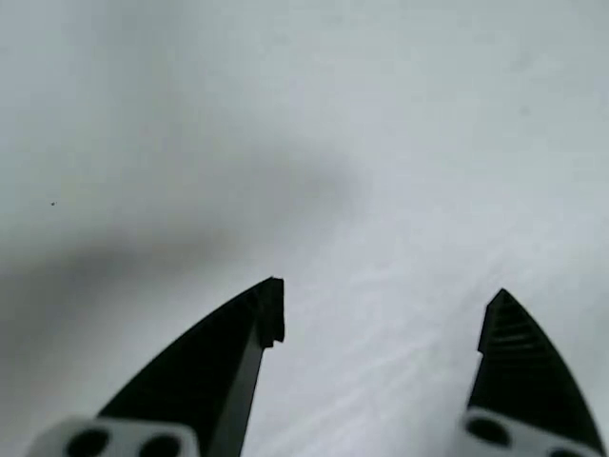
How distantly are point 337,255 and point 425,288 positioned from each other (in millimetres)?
46

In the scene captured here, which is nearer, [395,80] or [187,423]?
[187,423]

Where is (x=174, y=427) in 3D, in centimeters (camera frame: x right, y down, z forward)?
(-2.2, 3.4, 7.4)

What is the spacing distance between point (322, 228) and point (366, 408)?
7.8 centimetres

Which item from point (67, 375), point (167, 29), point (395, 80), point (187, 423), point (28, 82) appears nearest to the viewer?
point (187, 423)

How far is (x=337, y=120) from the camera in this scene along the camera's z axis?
0.216m

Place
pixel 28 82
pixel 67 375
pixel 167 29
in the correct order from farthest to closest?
pixel 167 29 → pixel 28 82 → pixel 67 375

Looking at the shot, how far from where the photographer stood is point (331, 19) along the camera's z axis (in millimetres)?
235

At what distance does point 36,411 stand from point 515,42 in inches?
12.26

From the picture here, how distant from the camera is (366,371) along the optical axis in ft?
0.596

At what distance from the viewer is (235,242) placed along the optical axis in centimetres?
18.2

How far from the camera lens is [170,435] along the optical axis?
72 mm

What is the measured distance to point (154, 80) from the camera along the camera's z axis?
195 mm

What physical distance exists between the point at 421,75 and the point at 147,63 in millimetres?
144

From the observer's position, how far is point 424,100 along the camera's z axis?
0.235 metres

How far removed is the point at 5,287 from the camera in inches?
6.06

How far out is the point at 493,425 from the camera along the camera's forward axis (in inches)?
2.95

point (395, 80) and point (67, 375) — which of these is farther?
point (395, 80)

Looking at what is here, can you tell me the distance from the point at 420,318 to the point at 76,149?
164mm

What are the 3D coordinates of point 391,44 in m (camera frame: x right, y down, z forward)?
(0.049, -0.102, 0.241)

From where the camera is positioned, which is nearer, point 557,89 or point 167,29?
point 167,29

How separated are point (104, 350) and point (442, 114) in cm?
19.9

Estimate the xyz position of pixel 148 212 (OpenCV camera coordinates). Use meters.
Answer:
(-0.063, -0.006, 0.176)
